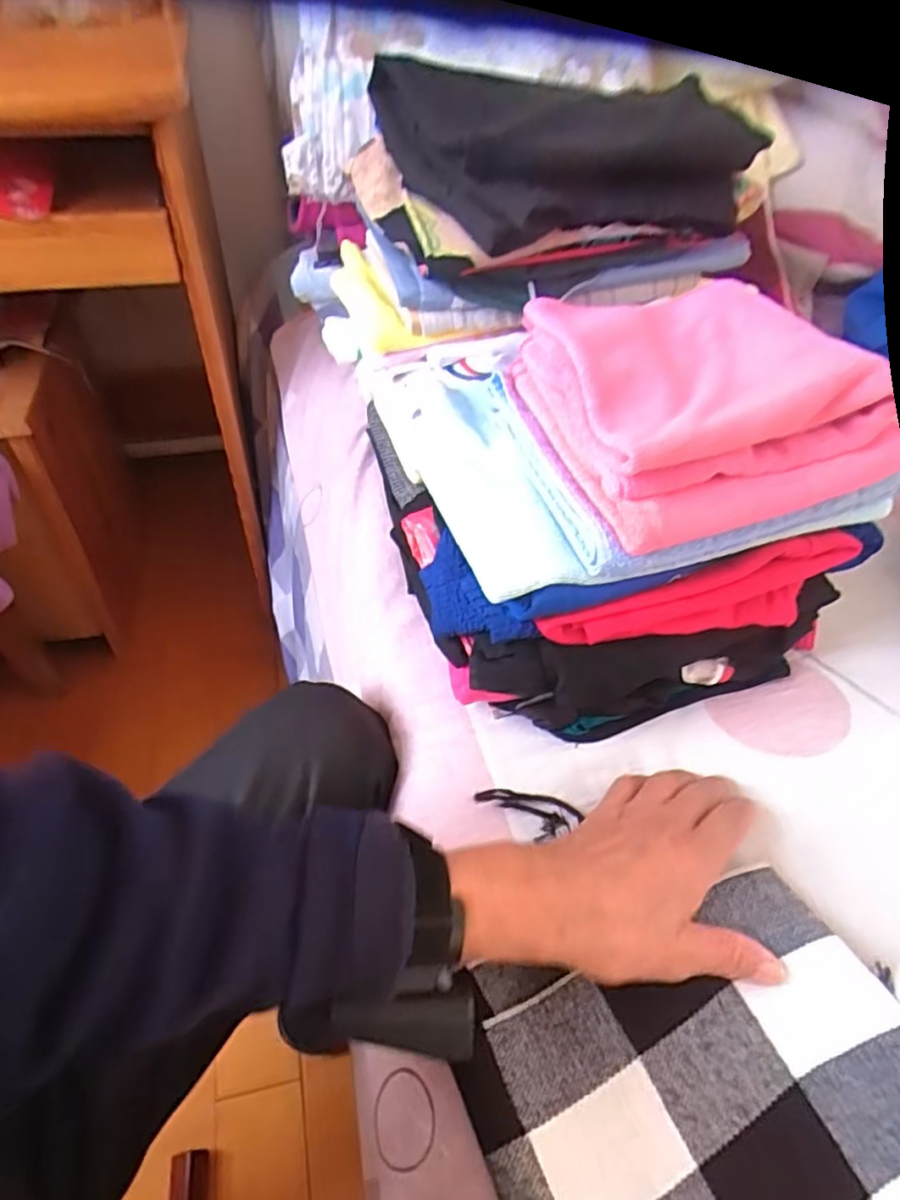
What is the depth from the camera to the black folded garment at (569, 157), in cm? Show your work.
Edges: (373, 112), (770, 142)
True size across the view ≈ 30.2 cm
Apparent size = √((770 - 373)² + (142 - 112)²) = 398 px
Focal length ≈ 670 px
Depth = focal length × true size / apparent size = 670 × 30.2 / 398 = 50.8 cm
